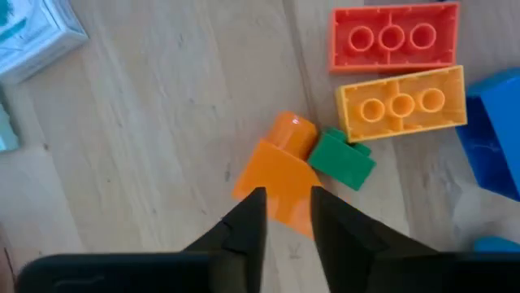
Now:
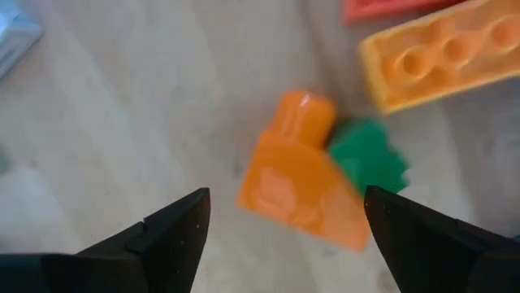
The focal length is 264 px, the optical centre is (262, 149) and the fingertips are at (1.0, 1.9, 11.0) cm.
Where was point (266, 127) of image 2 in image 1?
[260, 141]
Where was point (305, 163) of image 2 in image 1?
[289, 168]
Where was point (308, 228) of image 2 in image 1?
[285, 220]
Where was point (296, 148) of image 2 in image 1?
[283, 155]
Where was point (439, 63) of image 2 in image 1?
[389, 112]
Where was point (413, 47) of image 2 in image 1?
[371, 98]
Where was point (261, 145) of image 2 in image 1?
[257, 150]
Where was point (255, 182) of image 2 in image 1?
[250, 180]
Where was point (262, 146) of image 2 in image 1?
[258, 152]
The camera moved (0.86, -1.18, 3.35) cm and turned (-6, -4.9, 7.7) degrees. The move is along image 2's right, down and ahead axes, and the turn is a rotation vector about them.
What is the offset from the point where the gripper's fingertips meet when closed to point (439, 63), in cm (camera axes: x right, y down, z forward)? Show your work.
In image 1: (389, 112)
Lens distortion: small
Without the rotation = (389, 112) rotated by (6, 4.9, -7.7) degrees = (413, 61)
Disparity in x = 413 - 439 = -26 px
Pixels from centre = 413 - 262 = 151 px
Depth = (focal length · move right - pixels from centre · move ahead) / disparity = (264 · 0.86 - 151 · 3.35) / (-26) = (227.04 - 505.85) / (-26) = -278.81 / (-26) = 10.7 cm
Right of the camera = (x - centre x) · depth / focal length = (439 - 262) · 10.7 / 264 = 7.2 cm
Down from the camera = (y - centre y) · depth / focal length = (63 - 149) · 10.7 / 264 = -3.5 cm
From the fingertips = (right, down, depth) - fingertips = (7.2, -3.5, 10.7) - (1.0, 1.9, 11.0) = (6.2, -5.4, -0.3) cm
Between the fingers? no
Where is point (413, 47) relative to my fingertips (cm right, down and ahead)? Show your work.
In image 1: (371, 98)
Lens distortion: small
Without the rotation = (371, 98) rotated by (6, 4.9, -7.7) degrees = (392, 49)
Disparity in x = 392 - 413 = -21 px
Pixels from centre = 392 - 262 = 130 px
Depth = (focal length · move right - pixels from centre · move ahead) / disparity = (264 · 0.86 - 130 · 3.35) / (-21) = (227.04 - 435.5) / (-21) = -208.46 / (-21) = 9.9 cm
Right of the camera = (x - centre x) · depth / focal length = (413 - 262) · 9.9 / 264 = 5.7 cm
Down from the camera = (y - centre y) · depth / focal length = (47 - 149) · 9.9 / 264 = -3.8 cm
From the fingertips = (right, down, depth) - fingertips = (5.7, -3.8, 9.9) - (1.0, 1.9, 11.0) = (4.7, -5.7, -1.1) cm
Between the fingers? no
